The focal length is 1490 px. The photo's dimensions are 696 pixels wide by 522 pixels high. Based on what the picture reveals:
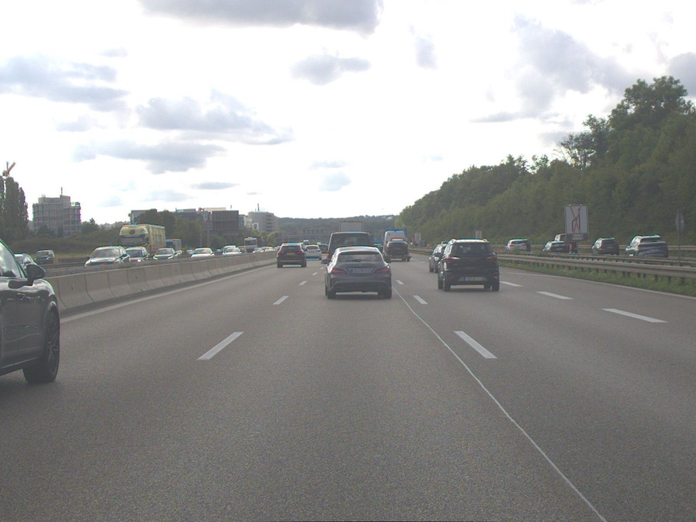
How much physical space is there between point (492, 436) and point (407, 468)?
1.57 metres

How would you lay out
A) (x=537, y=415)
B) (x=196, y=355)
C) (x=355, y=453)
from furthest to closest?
1. (x=196, y=355)
2. (x=537, y=415)
3. (x=355, y=453)

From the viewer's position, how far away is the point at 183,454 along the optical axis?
10511 millimetres

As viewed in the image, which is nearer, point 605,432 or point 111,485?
point 111,485

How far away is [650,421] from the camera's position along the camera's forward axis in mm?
11914

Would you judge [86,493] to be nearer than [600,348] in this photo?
Yes

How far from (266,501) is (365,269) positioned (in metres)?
30.4

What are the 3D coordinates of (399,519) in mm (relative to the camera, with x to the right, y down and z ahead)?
(283, 1395, 8086)

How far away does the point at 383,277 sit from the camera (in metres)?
39.0

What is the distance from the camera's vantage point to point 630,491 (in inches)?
348

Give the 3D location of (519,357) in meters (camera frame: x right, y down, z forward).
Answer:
(2.14, 1.20, 18.60)

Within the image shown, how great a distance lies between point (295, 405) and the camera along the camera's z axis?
44.3 feet

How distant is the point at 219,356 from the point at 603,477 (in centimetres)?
1044

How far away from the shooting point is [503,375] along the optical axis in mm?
16256

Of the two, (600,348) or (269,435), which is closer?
(269,435)

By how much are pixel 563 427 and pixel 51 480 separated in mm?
4265

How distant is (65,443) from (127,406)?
228 centimetres

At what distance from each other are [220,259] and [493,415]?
2176 inches

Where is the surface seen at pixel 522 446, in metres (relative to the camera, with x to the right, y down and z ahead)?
(1.27, 1.33, 10.78)

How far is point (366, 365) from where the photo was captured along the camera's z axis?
17.6 m

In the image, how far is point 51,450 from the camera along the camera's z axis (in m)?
10.9

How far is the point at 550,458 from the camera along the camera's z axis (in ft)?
33.2

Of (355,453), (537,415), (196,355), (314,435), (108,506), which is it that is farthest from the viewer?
(196,355)
